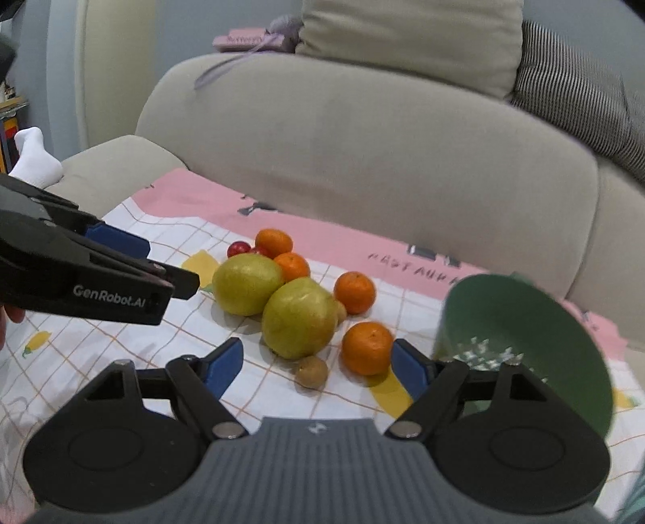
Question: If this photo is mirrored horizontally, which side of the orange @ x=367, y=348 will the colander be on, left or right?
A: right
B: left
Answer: B

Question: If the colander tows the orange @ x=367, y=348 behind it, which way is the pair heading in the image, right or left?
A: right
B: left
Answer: A

